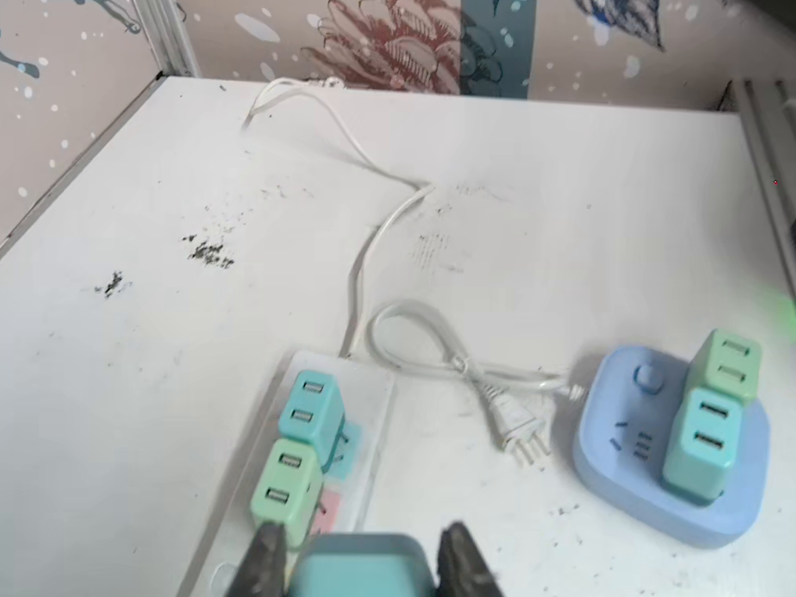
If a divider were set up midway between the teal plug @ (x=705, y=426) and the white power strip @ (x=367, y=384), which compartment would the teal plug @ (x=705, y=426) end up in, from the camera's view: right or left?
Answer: right
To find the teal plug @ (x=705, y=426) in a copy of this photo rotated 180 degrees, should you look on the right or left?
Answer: left
